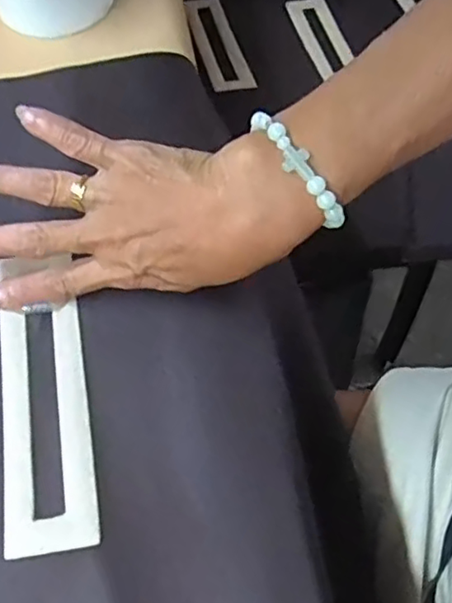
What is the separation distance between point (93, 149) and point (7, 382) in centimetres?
12.1

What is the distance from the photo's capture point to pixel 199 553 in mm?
265

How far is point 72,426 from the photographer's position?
286 millimetres

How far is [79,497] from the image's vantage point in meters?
0.268

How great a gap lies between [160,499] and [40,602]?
65 mm

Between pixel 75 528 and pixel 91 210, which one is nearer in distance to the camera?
pixel 75 528

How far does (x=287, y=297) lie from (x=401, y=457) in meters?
0.135

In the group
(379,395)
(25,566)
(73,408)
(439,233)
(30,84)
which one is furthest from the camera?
(439,233)

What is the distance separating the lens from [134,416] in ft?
0.947

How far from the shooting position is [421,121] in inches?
10.64

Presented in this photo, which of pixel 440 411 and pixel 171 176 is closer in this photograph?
pixel 171 176

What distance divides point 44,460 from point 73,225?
4.43 inches

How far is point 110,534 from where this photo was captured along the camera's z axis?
0.858 ft

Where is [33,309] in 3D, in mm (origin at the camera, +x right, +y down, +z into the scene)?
(-101, 4, 314)

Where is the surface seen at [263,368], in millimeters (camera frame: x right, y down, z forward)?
(19, 35, 322)

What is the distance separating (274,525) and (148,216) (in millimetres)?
152

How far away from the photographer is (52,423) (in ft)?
0.939

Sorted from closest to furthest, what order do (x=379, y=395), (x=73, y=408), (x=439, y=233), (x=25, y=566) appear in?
(x=25, y=566), (x=73, y=408), (x=379, y=395), (x=439, y=233)

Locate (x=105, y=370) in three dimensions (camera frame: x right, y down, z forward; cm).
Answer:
(-6.0, 3.4, 29.8)

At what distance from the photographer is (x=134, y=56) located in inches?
15.99

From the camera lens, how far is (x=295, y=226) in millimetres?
270

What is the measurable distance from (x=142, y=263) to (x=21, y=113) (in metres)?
0.091

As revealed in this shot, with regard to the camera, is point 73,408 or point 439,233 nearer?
point 73,408
